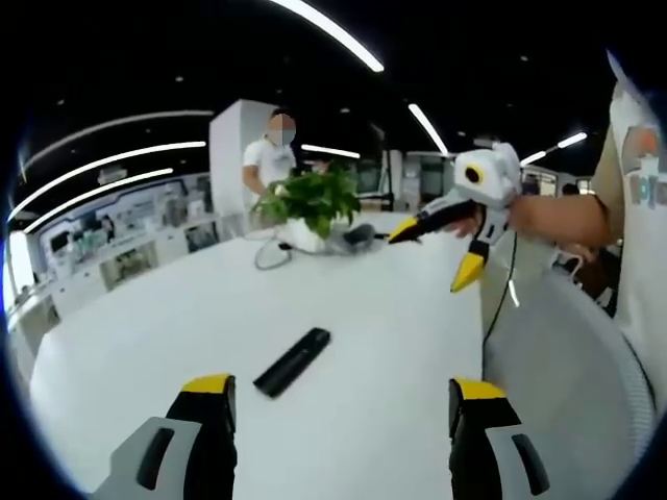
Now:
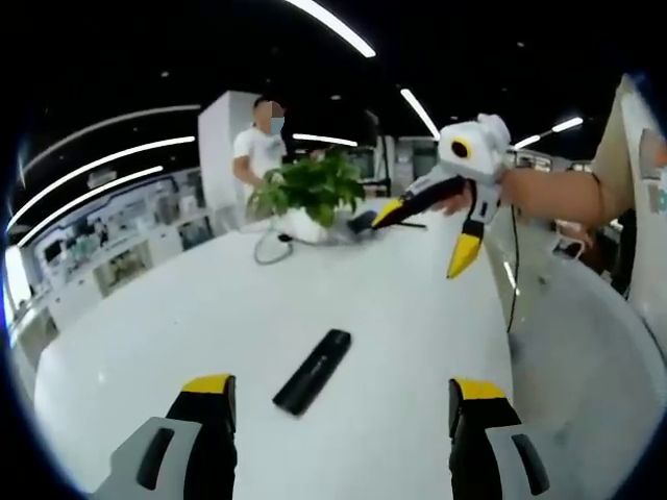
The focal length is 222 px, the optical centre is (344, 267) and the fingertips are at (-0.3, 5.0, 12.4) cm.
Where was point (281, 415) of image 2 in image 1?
[261, 397]
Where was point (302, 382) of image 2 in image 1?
[282, 370]
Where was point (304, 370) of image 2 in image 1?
[285, 359]
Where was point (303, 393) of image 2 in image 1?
[282, 379]
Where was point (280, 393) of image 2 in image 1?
[261, 377]
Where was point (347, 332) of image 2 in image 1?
[327, 331]
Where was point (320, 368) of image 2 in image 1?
[300, 359]
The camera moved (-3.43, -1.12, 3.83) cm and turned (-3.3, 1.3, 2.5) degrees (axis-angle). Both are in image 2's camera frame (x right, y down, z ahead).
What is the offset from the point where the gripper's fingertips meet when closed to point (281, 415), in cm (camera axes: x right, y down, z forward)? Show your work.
In image 1: (261, 397)
Lens distortion: too large to triangulate
Depth ≈ 21.0 cm
Right of the camera ≈ -7.4 cm
Down from the camera ≈ 17.3 cm
Offset = (right, down, depth) - fingertips = (-7.4, 17.3, 21.0) - (-0.3, 5.0, 12.4) = (-7.1, 12.3, 8.6) cm
Would closing now pinch that exact spot? no
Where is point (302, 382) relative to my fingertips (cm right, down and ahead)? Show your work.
In image 1: (282, 370)
Lens distortion: large, but it has little effect on this depth
With the camera's turn undone = (282, 370) rotated by (3.3, -1.3, -2.5) degrees = (282, 358)
Disparity in y = 358 - 382 = -24 px
Pixels from centre = 358 - 267 = 91 px
Depth = (focal length × move down - pixels from centre × move ahead) / disparity = (222 × (-1.12) - 91 × 3.83) / (-24) = (-248.64 - 348.53) / (-24) = -597.17 / (-24) = 24.9 cm
Right of the camera ≈ -5.3 cm
Down from the camera ≈ 14.6 cm
Offset = (right, down, depth) - fingertips = (-5.3, 14.6, 24.9) - (-0.3, 5.0, 12.4) = (-5.0, 9.6, 12.5) cm
Would closing now pinch that exact spot? no
